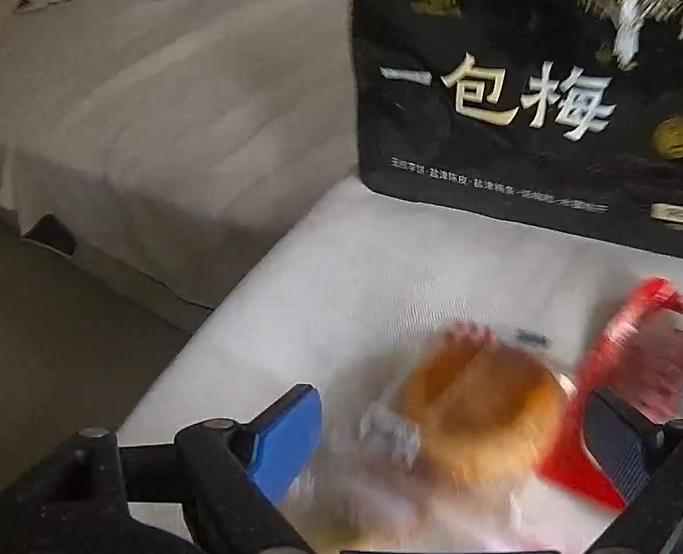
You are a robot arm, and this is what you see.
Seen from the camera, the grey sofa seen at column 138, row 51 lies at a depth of 79.1 centimetres.
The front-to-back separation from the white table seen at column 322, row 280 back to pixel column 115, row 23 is 68.5 centimetres.
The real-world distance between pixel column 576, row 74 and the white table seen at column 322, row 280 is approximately 15.0 centimetres.
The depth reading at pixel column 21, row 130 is 77.8 centimetres.
